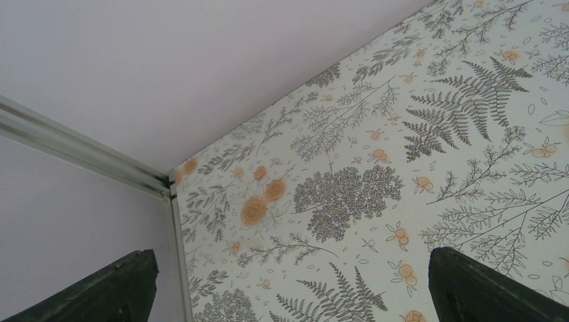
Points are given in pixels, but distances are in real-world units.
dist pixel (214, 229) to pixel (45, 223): 19.1 cm.
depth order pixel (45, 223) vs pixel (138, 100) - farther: Pixel (138, 100).
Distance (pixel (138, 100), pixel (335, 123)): 27.0 cm.
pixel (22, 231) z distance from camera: 29.8 cm.
